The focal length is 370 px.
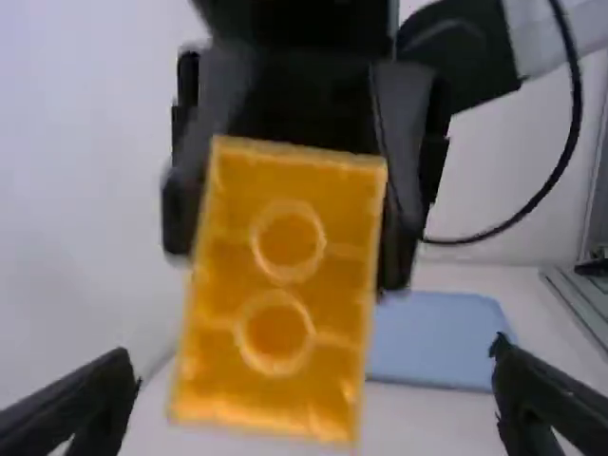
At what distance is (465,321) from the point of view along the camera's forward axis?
2.222ft

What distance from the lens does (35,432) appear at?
6.2 cm

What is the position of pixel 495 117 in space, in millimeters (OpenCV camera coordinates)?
(408, -255, 821)

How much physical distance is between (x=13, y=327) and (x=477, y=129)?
886 mm

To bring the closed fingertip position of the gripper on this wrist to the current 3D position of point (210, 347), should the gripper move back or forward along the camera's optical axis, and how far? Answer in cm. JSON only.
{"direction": "back", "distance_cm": 3.2}

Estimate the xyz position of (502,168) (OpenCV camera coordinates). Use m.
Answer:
(0.437, -0.145, 0.850)

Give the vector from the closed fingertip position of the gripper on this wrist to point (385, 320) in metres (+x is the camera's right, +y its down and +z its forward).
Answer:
(0.137, 0.133, 0.604)

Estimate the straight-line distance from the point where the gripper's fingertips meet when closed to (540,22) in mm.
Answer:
220

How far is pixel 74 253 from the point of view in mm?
464

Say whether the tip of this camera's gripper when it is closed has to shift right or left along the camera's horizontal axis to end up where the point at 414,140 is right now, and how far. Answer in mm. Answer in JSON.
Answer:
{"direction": "right", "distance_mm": 24}

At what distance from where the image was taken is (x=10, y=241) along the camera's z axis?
391 mm

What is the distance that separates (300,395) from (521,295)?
830 millimetres

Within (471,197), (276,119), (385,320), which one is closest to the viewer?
(276,119)

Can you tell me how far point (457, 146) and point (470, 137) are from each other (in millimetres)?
35

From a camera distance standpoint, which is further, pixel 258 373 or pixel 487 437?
pixel 487 437

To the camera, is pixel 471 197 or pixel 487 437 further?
pixel 471 197

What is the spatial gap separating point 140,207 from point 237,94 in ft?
1.766

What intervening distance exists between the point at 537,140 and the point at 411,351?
1.857ft

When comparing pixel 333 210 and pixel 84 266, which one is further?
pixel 84 266

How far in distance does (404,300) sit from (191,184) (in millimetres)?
751

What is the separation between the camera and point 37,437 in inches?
2.46

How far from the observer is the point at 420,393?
51.8 centimetres

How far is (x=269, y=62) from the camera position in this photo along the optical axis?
0.395 feet

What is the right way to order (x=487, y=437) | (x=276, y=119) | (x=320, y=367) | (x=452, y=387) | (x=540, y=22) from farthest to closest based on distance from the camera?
(x=452, y=387), (x=487, y=437), (x=540, y=22), (x=276, y=119), (x=320, y=367)

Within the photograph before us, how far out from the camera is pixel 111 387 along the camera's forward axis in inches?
3.29

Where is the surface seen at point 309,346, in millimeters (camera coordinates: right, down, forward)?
(-1, 19, 63)

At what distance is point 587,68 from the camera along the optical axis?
76.8 centimetres
